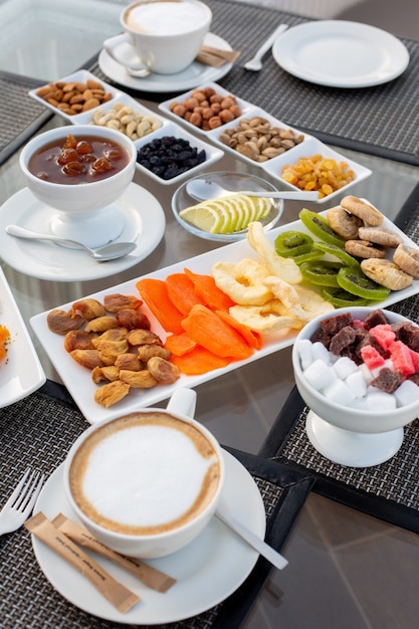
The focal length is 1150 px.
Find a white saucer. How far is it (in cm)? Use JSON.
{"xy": [185, 566], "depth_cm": 78.7}
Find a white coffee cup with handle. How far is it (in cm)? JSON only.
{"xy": [147, 478], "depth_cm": 77.6}
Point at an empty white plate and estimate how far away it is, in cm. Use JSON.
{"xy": [341, 53], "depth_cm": 129.3}
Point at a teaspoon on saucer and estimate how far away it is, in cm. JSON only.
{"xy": [219, 191], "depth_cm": 110.6}
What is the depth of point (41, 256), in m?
1.033
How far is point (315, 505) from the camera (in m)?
0.852
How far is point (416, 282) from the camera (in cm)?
98.5
